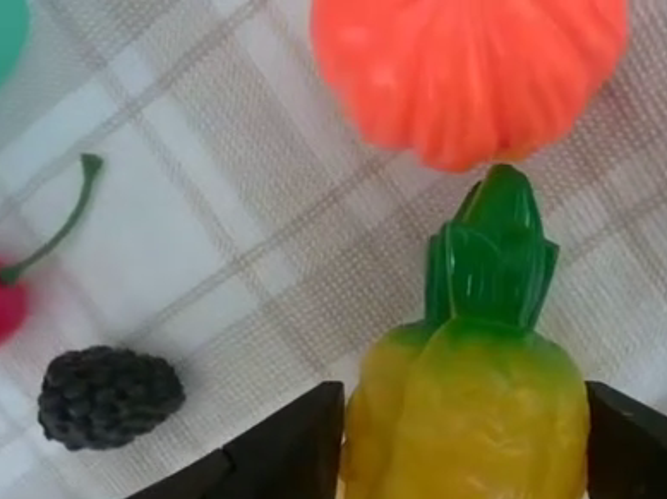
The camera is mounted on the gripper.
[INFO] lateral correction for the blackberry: Left: 7.1 centimetres
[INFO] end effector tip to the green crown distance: 3.4 centimetres
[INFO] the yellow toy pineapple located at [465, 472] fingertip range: 2.9 centimetres
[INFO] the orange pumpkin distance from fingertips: 6.3 centimetres
